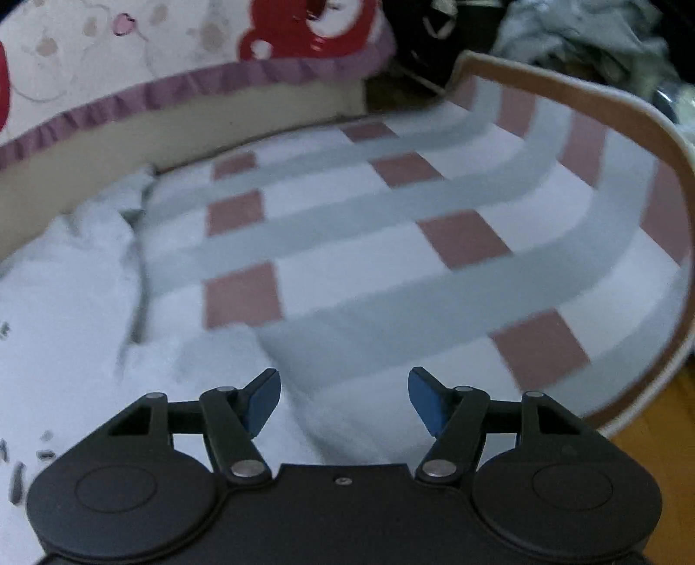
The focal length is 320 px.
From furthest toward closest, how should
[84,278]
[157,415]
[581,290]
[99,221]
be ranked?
[99,221]
[84,278]
[581,290]
[157,415]

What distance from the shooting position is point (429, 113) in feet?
1.49

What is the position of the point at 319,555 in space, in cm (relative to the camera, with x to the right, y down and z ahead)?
(-0.3, 3.7, 3.6)

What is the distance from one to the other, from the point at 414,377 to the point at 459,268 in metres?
0.14

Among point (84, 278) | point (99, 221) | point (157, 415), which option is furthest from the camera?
point (99, 221)

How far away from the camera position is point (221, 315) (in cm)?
23.8

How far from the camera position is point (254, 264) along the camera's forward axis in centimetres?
27.0

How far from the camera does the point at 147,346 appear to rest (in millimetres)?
226

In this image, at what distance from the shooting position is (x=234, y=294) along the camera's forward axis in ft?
0.82

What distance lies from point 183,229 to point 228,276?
0.12m

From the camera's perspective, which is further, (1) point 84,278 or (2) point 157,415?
(1) point 84,278

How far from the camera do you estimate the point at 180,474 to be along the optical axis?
1.96 inches

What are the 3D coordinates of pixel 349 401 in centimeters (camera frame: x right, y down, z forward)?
(0.5, 5.8, 18.3)

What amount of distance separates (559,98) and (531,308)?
233mm

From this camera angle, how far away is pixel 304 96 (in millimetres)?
432

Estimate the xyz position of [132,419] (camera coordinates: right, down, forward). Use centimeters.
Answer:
(-5.8, 3.2, 7.1)

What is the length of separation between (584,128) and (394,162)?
0.22 metres

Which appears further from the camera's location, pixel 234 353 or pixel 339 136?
pixel 339 136

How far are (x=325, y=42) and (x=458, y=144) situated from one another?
0.24 meters

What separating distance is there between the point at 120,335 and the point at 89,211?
33.8cm

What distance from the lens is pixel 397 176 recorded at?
0.33 meters

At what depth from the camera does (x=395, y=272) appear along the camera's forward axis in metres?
0.24

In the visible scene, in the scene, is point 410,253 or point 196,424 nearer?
point 196,424
